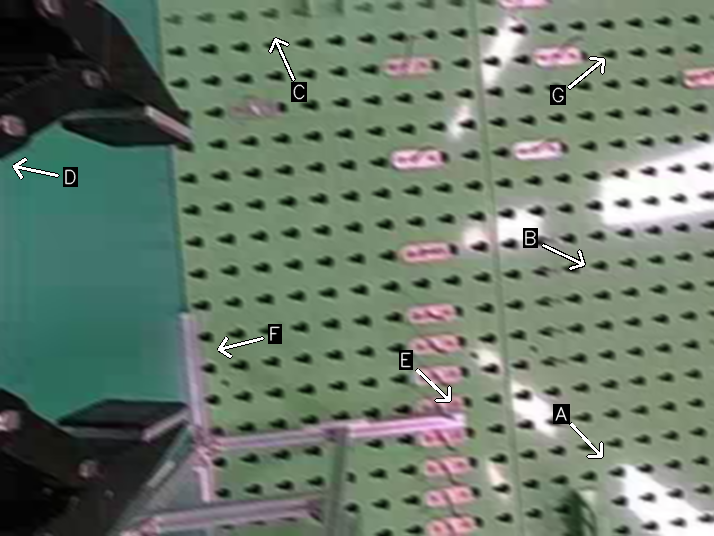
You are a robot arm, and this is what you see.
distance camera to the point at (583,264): 0.765 meters.
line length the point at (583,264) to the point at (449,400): 0.314 meters.
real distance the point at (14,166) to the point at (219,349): 0.394 meters.
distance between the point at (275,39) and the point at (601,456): 0.861 meters.
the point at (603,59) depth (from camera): 0.764 meters.
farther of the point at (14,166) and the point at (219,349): The point at (219,349).
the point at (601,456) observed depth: 0.765 meters.
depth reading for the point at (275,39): 0.771 meters.
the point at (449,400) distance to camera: 0.768 meters.
